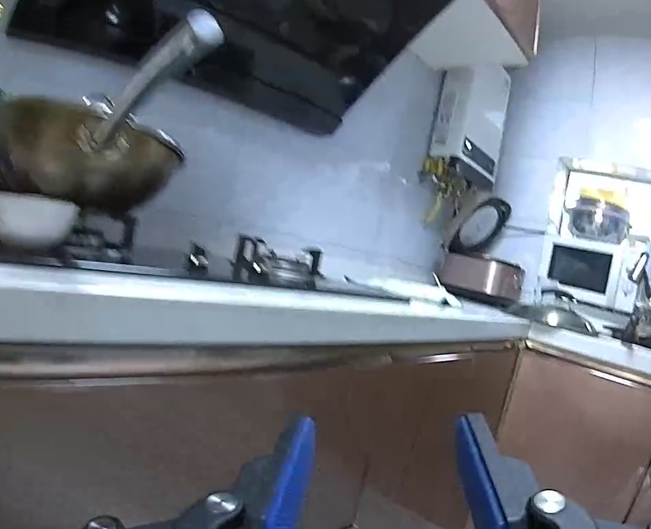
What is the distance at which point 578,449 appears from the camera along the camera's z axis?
84.8cm

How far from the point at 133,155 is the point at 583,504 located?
48.43 inches

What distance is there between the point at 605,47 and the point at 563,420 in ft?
5.378

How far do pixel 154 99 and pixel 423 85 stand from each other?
99.5 centimetres

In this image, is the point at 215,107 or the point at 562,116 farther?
the point at 562,116

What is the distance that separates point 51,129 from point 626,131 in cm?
183.6

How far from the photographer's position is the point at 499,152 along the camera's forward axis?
1.692 metres

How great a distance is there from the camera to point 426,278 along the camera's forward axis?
161.2 centimetres

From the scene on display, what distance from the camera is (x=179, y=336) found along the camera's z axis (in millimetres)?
364

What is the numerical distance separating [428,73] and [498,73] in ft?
1.092

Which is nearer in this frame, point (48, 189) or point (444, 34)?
point (48, 189)

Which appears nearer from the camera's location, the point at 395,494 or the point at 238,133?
the point at 395,494

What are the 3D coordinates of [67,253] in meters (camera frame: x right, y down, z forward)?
(-0.303, -0.022, 0.420)

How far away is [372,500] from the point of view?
64.4cm

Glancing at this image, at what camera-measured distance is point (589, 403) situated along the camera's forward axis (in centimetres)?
85.4

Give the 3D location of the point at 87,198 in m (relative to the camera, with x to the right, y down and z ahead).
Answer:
(-0.311, -0.092, 0.475)

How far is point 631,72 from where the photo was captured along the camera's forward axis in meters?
1.301

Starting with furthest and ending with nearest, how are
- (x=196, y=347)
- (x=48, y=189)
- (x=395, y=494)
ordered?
(x=395, y=494) → (x=48, y=189) → (x=196, y=347)

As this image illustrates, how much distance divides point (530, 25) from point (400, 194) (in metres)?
0.771

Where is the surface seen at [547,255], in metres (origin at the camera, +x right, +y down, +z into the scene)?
(0.873, -0.053, 1.484)

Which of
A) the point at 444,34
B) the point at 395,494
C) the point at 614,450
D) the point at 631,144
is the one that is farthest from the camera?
the point at 631,144

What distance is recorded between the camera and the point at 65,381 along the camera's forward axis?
29.3cm

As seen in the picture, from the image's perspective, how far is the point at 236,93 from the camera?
2.958ft
